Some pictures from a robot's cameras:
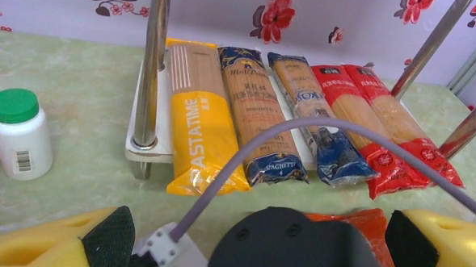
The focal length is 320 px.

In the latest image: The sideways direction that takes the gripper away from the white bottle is right.
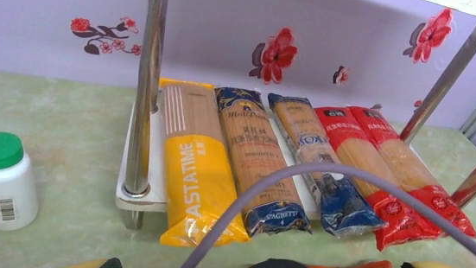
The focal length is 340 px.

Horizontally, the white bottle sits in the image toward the left.
